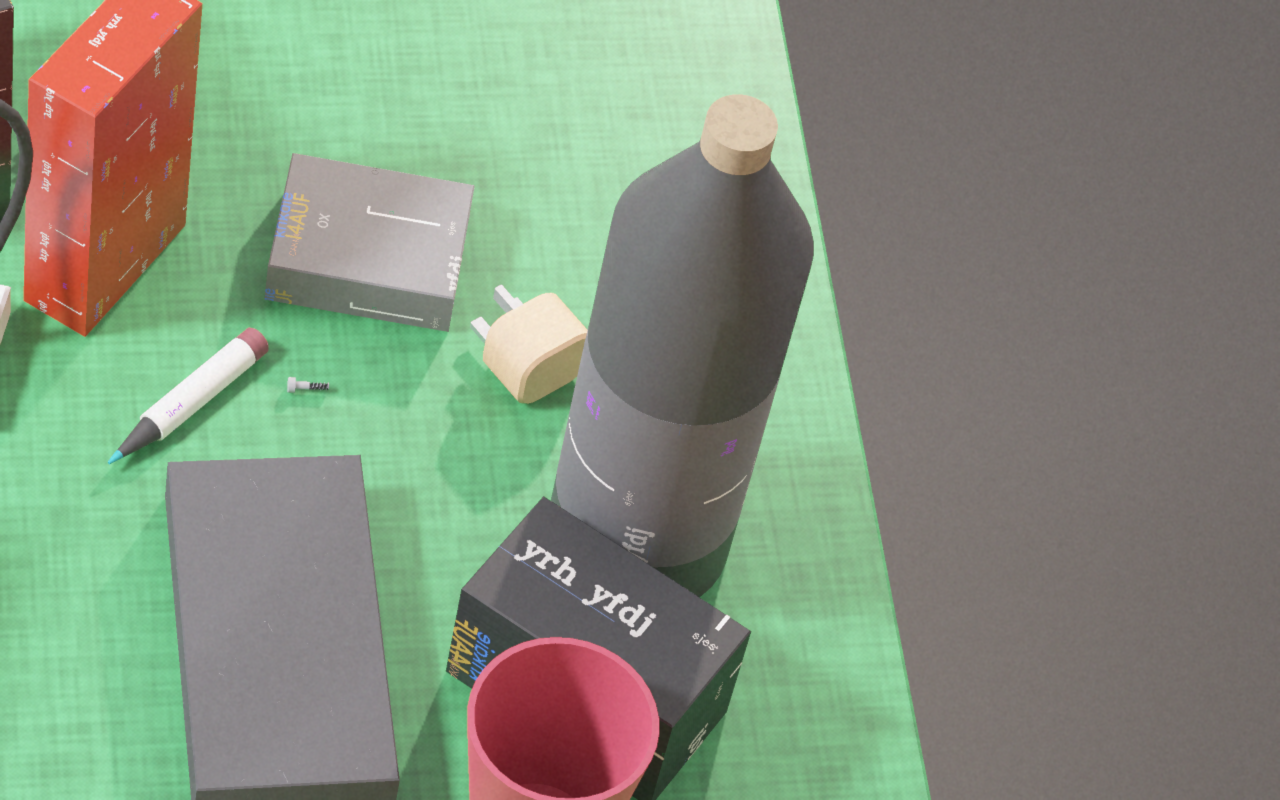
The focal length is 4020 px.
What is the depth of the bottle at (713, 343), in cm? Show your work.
Physical size ≈ 8.7 cm
Endpoints: (592, 308), (783, 363)
Apparent size = √((783 − 592)² + (363 − 308)²) = 199 px
Distance = focal length × physical size / apparent size = 4020 × 8.7 / 199 = 175.7 cm
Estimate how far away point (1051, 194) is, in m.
3.26
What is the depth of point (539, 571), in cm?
180.1
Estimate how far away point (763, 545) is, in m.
1.91
